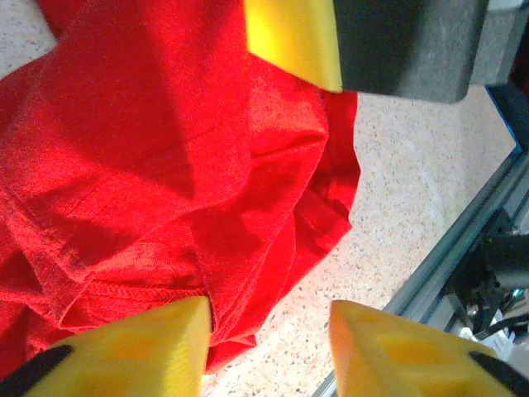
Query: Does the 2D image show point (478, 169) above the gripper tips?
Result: yes
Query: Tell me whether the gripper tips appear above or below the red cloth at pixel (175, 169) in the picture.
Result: below
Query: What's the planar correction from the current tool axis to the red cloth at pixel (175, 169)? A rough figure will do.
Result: 0.03 m to the left / 0.04 m up
